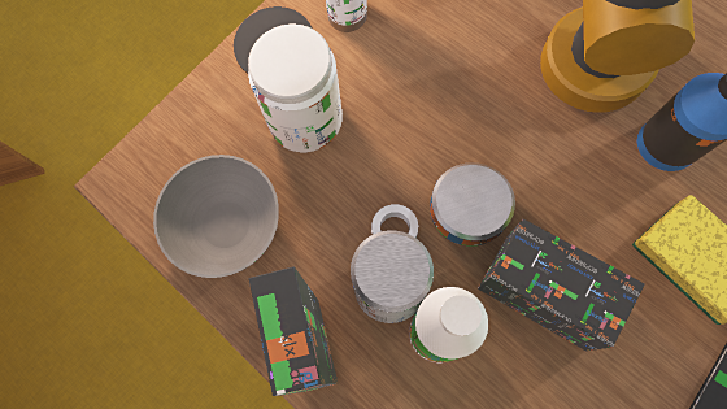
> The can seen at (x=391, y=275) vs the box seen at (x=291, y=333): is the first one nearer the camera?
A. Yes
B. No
B
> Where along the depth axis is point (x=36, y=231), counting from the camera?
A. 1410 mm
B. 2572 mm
A
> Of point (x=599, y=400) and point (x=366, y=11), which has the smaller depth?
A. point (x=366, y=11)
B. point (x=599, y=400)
B
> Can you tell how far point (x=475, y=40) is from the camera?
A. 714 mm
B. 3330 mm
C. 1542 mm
A
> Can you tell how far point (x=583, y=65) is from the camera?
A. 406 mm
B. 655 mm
B
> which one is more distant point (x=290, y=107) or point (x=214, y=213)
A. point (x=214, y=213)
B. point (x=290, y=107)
A
